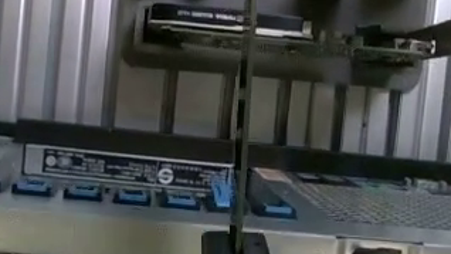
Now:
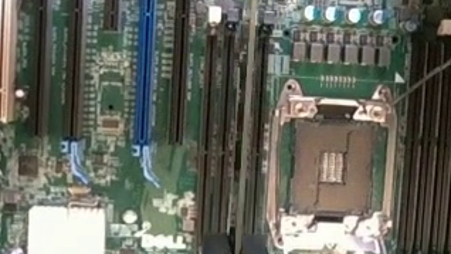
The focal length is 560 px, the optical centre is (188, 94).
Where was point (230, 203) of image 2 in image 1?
out of view
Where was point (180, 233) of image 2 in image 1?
out of view
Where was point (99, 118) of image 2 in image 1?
out of view
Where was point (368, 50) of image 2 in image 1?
out of view
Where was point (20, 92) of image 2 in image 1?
out of view
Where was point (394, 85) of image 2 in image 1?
out of view
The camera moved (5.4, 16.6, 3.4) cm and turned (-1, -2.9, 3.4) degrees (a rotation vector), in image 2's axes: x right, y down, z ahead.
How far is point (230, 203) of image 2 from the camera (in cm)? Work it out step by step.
Match in image 1: out of view, so can't triangulate
Estimated depth ≈ 34.2 cm
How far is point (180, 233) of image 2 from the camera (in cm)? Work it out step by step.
Match in image 1: out of view, so can't triangulate
Estimated depth ≈ 34.4 cm
